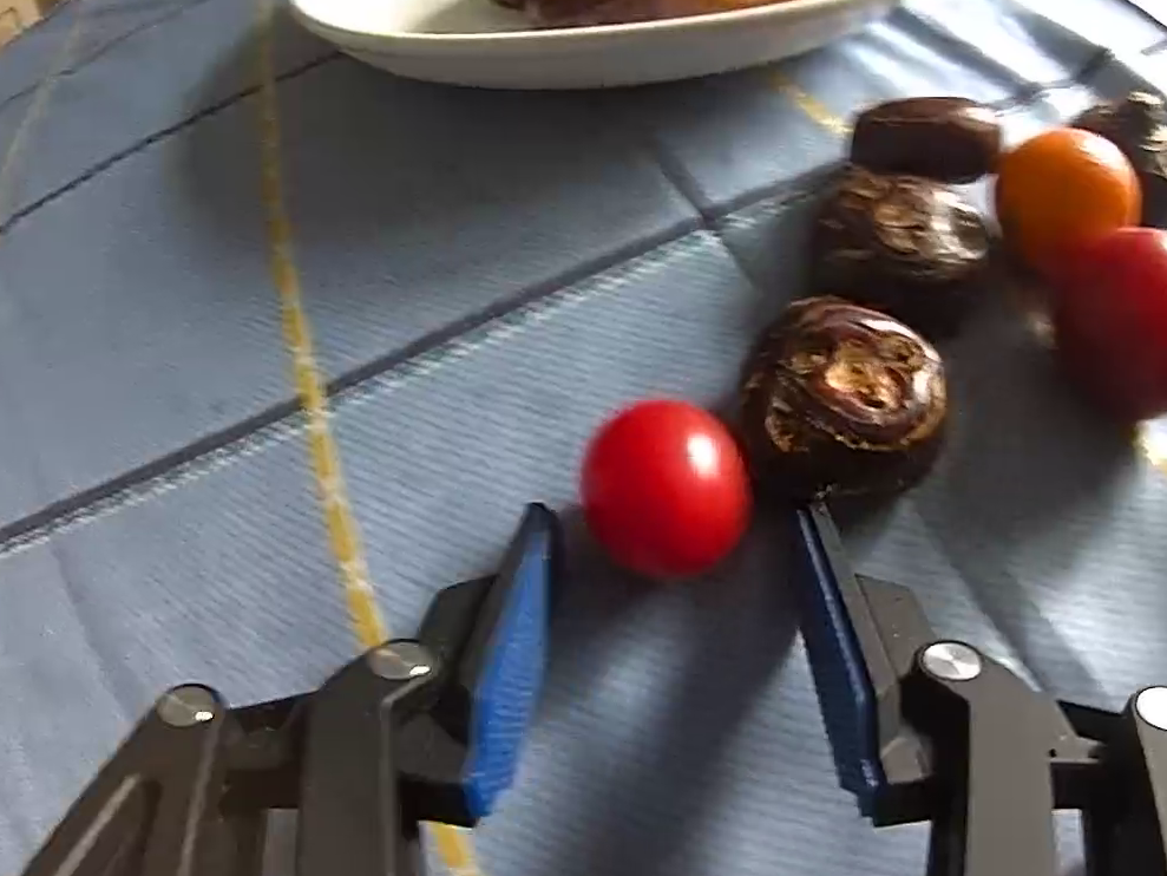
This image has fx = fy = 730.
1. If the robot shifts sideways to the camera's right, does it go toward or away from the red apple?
toward
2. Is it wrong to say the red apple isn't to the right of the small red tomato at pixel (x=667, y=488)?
yes
